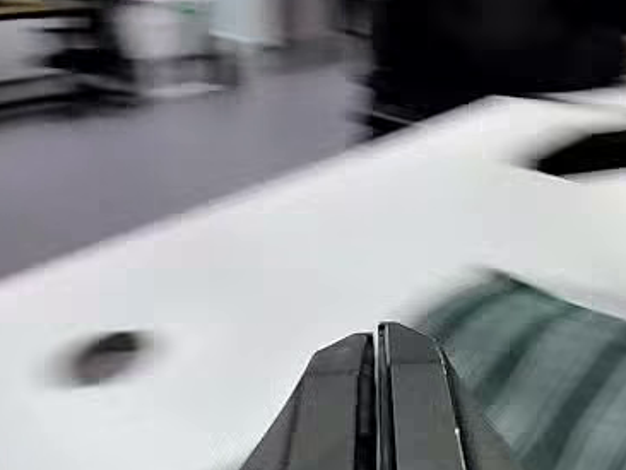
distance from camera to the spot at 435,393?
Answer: Roughly 2.7 inches.
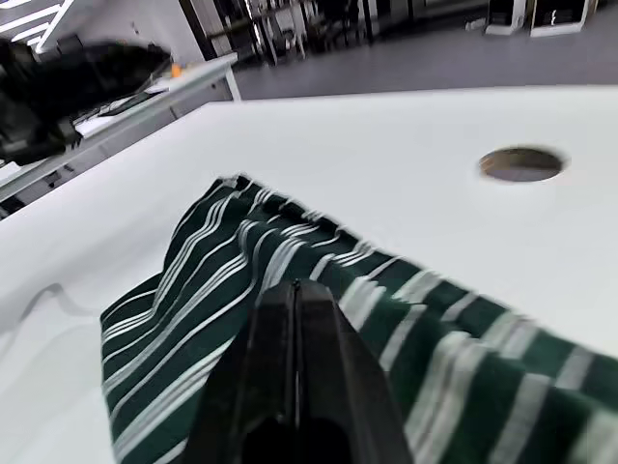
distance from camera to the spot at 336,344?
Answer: Roughly 2.5 inches.
